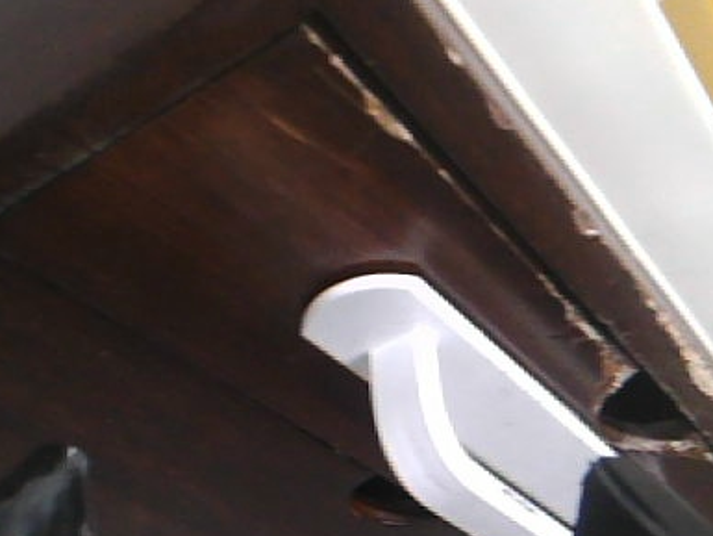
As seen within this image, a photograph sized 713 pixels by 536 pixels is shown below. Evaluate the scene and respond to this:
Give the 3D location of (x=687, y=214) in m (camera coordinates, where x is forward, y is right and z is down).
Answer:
(0.191, 0.069, -0.011)

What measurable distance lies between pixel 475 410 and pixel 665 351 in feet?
0.15

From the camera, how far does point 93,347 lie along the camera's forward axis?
200mm

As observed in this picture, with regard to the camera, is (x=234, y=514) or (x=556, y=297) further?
(x=234, y=514)

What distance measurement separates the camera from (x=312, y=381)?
8.56 inches

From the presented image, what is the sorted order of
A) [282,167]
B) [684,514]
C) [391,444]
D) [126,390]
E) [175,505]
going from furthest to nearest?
[175,505] → [126,390] → [391,444] → [282,167] → [684,514]

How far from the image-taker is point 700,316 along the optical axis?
220mm

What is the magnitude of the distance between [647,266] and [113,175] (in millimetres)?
115

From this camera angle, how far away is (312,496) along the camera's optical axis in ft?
0.88

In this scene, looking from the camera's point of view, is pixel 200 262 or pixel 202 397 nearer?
pixel 200 262

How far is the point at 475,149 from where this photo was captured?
0.531 feet

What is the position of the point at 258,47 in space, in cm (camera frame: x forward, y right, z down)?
(14.2, -1.5, -3.4)

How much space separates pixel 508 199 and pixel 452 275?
0.078 feet

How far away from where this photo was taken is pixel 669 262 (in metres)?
0.20

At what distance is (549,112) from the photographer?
16.6 cm

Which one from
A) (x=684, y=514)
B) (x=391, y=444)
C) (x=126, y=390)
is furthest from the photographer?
(x=126, y=390)

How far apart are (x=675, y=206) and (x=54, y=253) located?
12.4 cm

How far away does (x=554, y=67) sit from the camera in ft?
0.52

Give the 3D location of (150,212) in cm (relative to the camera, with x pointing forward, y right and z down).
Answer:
(16.8, -3.8, -1.0)

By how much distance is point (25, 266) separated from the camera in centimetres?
17.8

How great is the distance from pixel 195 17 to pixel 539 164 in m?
0.07

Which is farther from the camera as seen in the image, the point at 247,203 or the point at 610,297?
the point at 610,297
